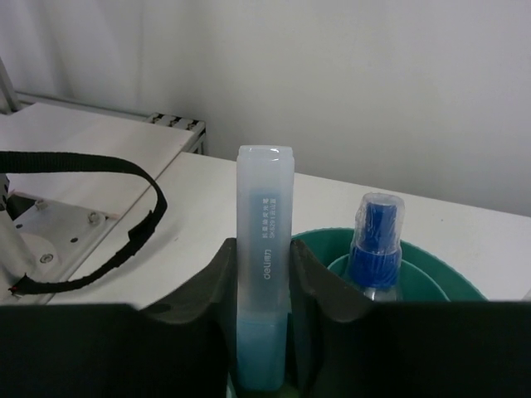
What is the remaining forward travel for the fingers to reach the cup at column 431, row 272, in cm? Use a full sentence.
The approach depth from the fingertips to the cup at column 431, row 272 is about 2.1cm.
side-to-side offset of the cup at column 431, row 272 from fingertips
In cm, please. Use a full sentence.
The left/right displacement of the cup at column 431, row 272 relative to the tool tip is 10.7cm right.
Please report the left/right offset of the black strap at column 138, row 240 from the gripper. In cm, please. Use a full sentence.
The TCP must translate sideways to align with the black strap at column 138, row 240, by 10.8cm left.
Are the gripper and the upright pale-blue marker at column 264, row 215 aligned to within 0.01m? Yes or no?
no
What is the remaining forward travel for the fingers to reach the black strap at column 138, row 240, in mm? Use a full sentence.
Ignoring sideways offset, the black strap at column 138, row 240 is ahead of the fingertips along the tool axis by 75mm.
